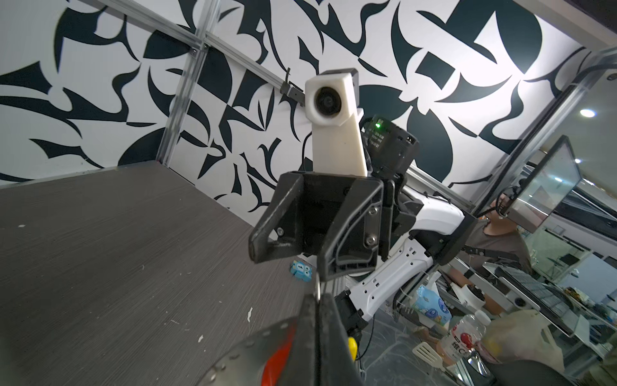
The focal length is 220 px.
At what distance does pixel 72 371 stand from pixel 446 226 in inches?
24.35

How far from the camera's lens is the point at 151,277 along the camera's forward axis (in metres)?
0.451

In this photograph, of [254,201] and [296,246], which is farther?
[254,201]

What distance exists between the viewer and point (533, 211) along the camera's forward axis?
1.973 ft

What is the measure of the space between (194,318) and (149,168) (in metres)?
0.536

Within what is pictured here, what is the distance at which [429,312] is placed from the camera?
0.757m

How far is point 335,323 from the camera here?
0.241ft

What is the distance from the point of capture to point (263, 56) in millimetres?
705

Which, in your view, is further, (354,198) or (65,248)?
(65,248)

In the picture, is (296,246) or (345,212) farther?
(296,246)

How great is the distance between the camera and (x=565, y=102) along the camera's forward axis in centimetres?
57.5

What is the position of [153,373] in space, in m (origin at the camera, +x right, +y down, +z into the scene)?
(-0.256, 0.277, 0.338)

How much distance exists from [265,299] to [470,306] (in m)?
1.103

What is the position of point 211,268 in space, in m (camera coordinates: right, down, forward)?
(-0.265, 0.197, 0.544)

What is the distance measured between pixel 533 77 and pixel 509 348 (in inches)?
47.82

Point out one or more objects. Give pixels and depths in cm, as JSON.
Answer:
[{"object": "light-blue block", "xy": [301, 270], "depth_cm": 69.4}]

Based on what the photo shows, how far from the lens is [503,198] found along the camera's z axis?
1.661 feet

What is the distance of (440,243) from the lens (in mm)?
452
